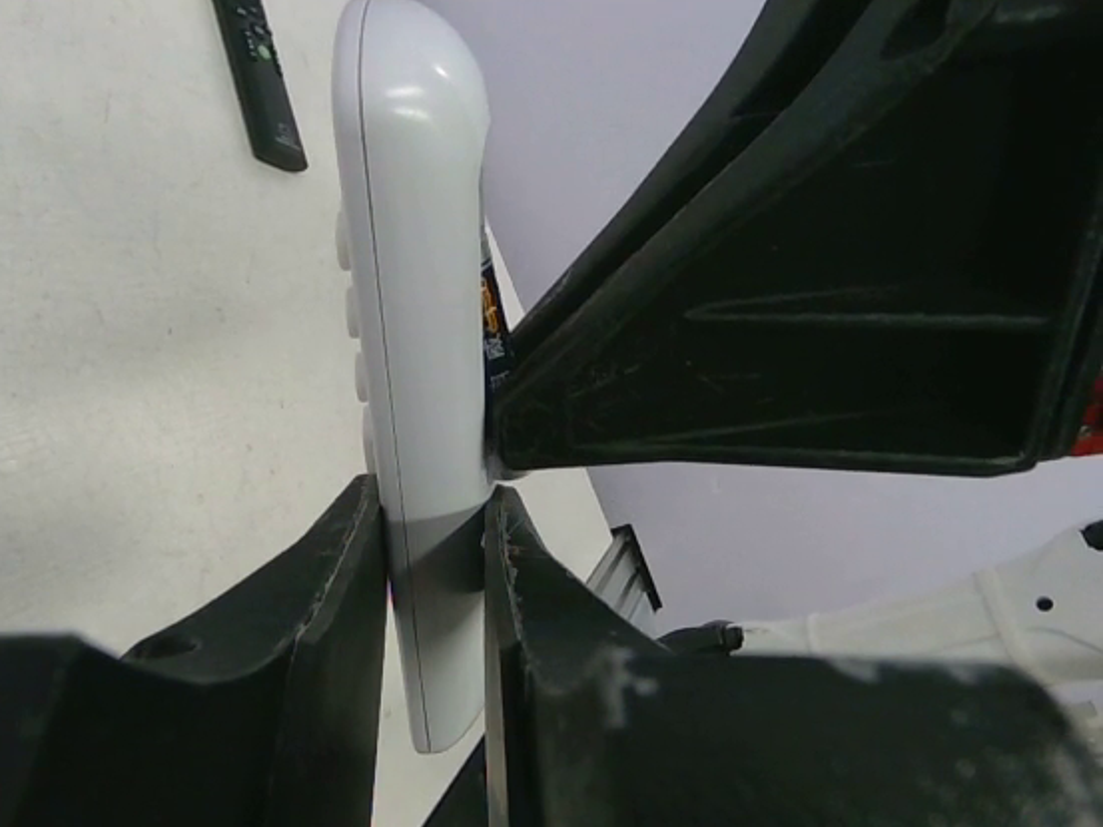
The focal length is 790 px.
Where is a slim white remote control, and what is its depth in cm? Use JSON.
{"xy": [415, 220], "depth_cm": 9.9}
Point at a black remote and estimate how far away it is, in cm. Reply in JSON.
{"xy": [252, 48], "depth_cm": 46.2}
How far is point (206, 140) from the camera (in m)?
0.42
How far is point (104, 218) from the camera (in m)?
0.34
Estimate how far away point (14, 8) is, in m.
0.33
